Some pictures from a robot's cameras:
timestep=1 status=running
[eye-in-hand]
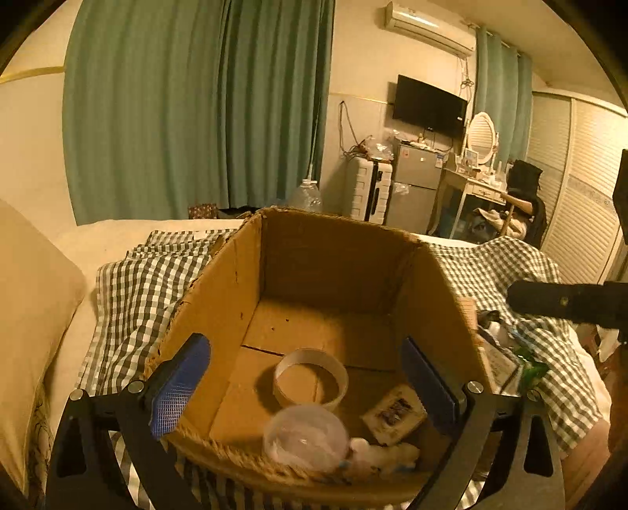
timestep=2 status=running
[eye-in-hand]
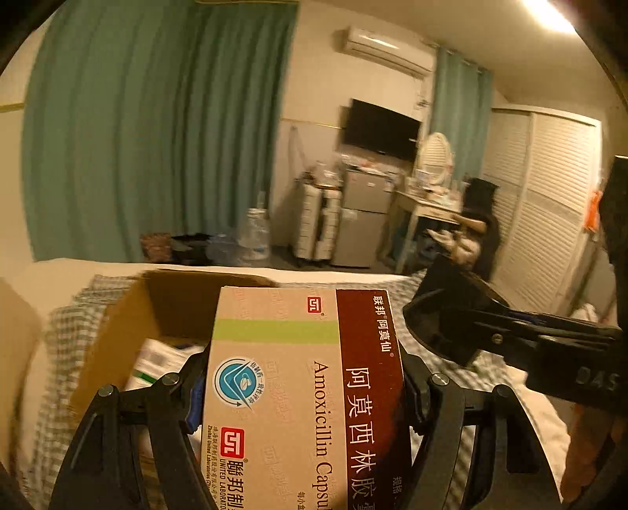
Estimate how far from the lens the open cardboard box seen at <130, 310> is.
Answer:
Approximately 0.25 metres.
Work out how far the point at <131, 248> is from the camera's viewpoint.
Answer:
It's roughly 1.08 metres from the lens.
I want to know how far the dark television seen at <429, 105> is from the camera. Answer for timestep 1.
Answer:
Estimated at 1.45 metres.
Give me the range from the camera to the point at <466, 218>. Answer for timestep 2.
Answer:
It's 1.31 metres away.
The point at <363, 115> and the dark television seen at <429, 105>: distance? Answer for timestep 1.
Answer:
0.59 metres or so.
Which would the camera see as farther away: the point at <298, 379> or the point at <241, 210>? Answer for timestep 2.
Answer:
The point at <241, 210> sits farther back.
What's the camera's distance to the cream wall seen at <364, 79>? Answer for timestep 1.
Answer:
It's 1.42 metres away.
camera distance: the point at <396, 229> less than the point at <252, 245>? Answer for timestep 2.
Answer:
no
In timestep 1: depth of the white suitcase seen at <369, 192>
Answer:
Maybe 1.57 metres.
